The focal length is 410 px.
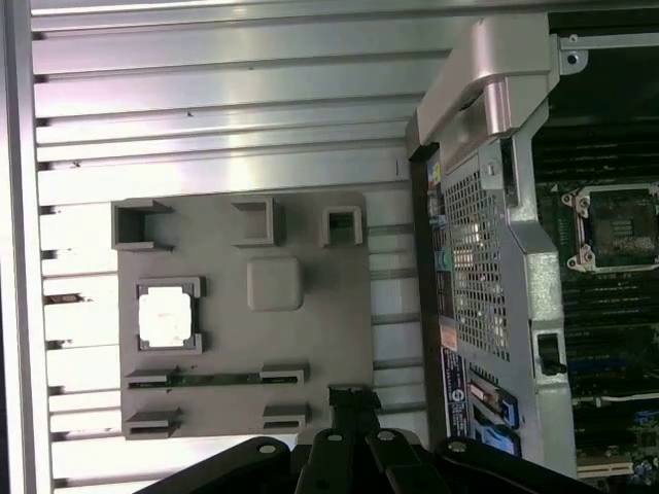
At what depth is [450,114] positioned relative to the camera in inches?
9.78

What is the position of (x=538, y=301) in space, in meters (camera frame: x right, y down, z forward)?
(0.101, 0.023, 0.195)

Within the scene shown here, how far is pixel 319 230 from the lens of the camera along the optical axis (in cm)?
35.8

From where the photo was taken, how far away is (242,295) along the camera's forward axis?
35.4 centimetres

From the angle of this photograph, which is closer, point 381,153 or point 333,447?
point 333,447

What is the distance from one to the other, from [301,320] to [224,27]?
27.5 cm

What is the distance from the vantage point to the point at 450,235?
305 millimetres

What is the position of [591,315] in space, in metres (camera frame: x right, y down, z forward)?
(0.226, 0.054, 0.346)

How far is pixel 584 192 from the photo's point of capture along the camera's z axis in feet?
1.15

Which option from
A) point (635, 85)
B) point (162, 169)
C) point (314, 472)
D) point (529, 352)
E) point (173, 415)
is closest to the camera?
point (314, 472)

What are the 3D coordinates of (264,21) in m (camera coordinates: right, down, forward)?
(-0.058, -0.213, 0.371)

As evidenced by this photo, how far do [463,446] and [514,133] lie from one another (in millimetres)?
167

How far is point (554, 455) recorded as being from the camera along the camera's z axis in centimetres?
19.2

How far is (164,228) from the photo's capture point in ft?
1.16

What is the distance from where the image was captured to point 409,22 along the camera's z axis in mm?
374

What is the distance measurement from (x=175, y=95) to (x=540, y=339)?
348mm

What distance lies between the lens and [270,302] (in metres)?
0.22

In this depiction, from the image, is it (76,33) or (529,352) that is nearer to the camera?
(529,352)

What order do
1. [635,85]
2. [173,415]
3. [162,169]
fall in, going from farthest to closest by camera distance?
[162,169] > [173,415] > [635,85]

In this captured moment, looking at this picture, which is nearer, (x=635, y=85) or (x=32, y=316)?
(x=635, y=85)

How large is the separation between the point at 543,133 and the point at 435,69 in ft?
0.36

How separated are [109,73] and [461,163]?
320 millimetres

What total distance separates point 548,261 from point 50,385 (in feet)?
1.31
